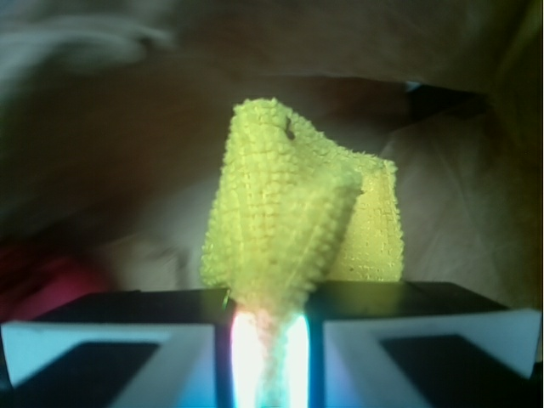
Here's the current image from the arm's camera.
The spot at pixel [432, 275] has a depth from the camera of 13.1 cm.
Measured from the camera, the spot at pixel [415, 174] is 14.0 cm away.
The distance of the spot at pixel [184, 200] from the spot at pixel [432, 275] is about 12.8 cm.
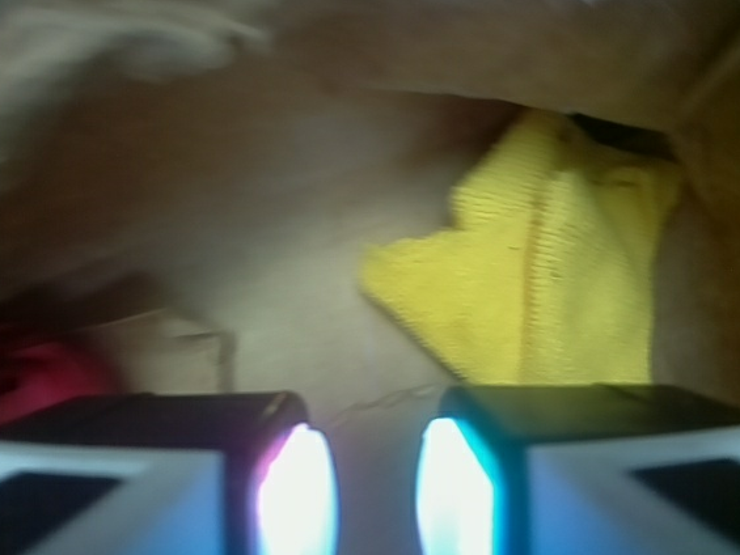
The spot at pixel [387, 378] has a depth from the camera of 15.0 cm.
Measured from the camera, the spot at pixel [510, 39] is 8.7 cm away.
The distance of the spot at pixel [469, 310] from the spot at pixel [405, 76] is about 7.1 cm.
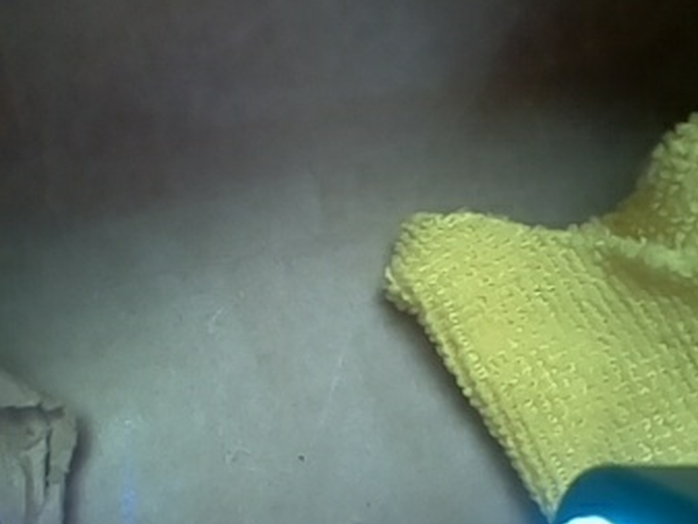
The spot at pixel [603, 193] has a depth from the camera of 13.2 cm.
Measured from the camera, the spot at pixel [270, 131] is 11.6 cm away.
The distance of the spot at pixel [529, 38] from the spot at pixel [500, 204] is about 2.9 cm.
